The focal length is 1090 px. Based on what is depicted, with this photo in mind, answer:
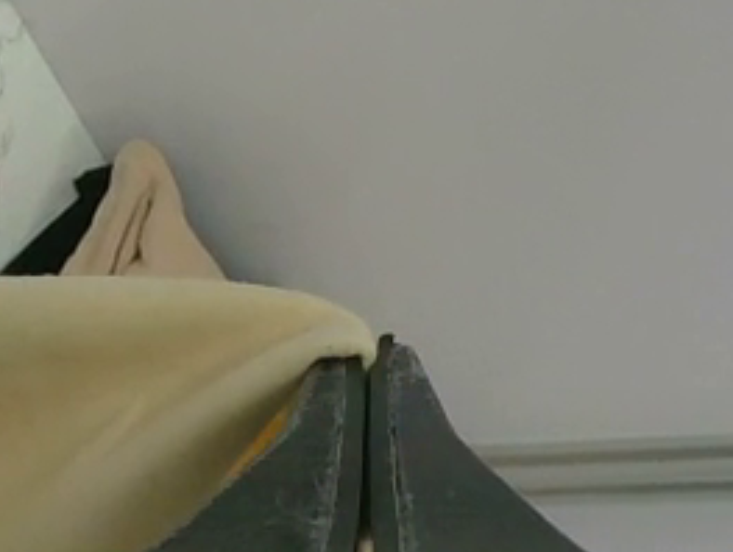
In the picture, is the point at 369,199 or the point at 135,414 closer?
the point at 135,414

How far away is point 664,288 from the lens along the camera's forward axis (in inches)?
24.19

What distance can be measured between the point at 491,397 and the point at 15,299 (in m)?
0.56

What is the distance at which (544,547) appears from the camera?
81 mm

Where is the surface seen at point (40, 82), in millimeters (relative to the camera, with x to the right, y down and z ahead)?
(-191, -114, 636)

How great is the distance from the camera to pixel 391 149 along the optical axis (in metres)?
0.61

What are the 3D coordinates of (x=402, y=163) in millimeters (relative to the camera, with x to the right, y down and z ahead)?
(21, -64, 612)

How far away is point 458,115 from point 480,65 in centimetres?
3.5

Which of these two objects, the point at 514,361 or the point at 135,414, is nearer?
the point at 135,414

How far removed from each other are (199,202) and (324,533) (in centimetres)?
60.9

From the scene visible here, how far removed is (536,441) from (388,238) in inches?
7.18

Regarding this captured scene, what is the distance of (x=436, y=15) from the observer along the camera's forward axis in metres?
0.55

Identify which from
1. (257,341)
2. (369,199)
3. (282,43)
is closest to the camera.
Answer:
(257,341)

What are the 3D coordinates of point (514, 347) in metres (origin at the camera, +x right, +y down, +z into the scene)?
(0.092, 0.043, 0.679)

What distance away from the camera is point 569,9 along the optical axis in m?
0.52

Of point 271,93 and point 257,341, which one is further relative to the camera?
point 271,93

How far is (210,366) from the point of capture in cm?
16.1

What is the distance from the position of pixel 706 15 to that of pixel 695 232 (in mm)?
130

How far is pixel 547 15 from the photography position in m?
0.53

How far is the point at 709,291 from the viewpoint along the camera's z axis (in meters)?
0.61

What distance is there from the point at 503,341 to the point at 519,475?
0.10 meters

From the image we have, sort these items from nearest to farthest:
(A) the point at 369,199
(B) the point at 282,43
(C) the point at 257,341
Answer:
(C) the point at 257,341 < (B) the point at 282,43 < (A) the point at 369,199

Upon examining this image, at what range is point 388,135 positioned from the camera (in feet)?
1.98
